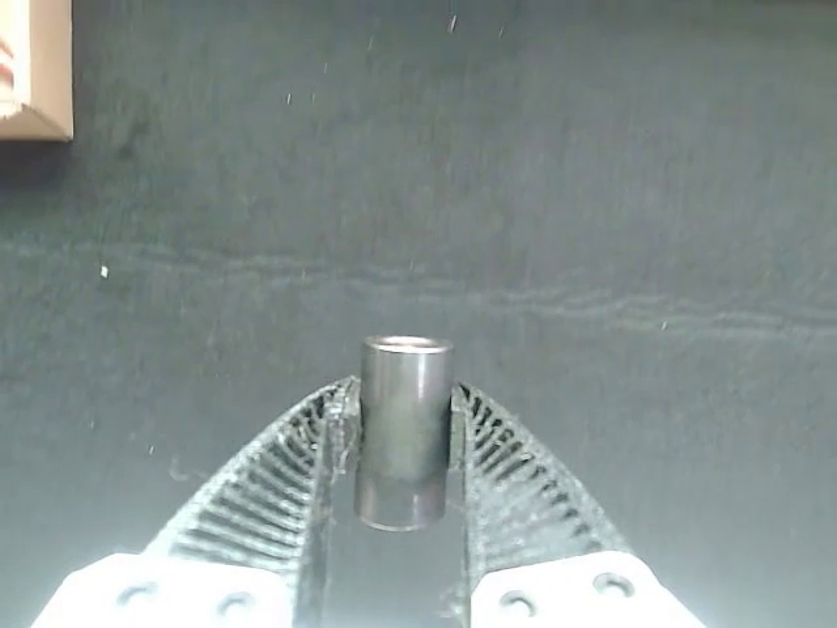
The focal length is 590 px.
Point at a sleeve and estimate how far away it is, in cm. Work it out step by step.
Position in the image: (407, 433)
Endpoints: (362, 432), (450, 435)
Apparent size = √((450 - 362)² + (435 - 432)²) = 88 px
True size ≈ 1.9 cm
Distance from the camera = focal length · true size / apparent size = 590 · 1.9 / 88 = 12.7 cm
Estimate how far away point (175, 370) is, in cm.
26.7
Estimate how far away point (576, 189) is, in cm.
29.7
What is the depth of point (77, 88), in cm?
26.7
